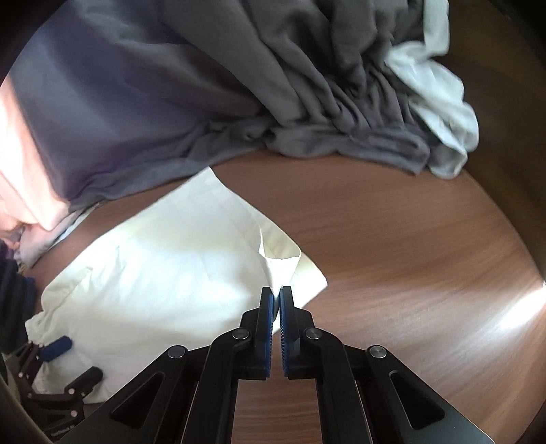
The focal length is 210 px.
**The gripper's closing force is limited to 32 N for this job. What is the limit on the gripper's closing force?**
32 N

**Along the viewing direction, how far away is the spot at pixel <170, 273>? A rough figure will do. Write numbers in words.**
eighteen centimetres

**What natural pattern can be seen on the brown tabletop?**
Woodgrain

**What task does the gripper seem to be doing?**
Folding or handling cloth

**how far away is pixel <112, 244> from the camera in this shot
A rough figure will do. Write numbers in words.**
twenty-one centimetres

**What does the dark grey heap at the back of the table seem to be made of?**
Soft fabric

